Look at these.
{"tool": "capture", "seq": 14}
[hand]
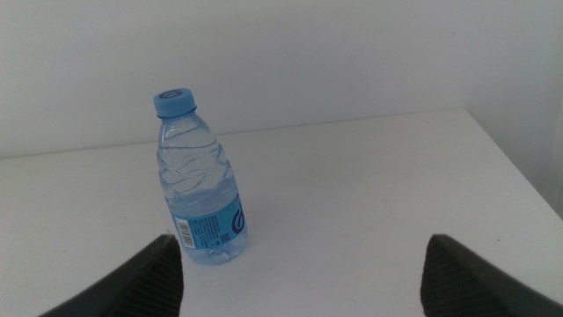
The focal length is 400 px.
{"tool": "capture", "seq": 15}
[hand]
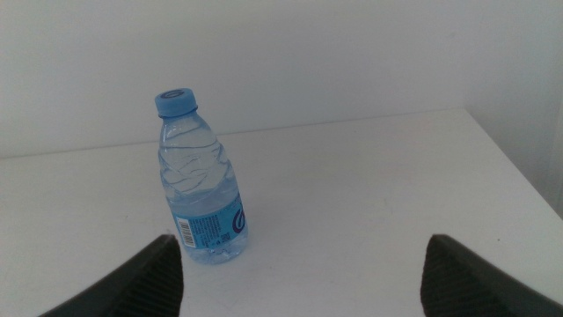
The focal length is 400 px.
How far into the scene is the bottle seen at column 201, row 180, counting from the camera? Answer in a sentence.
It's 13.5 inches away.
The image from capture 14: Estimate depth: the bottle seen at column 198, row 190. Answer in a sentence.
It's roughly 13.5 inches from the lens.
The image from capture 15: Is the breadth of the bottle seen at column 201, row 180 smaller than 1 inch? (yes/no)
No.
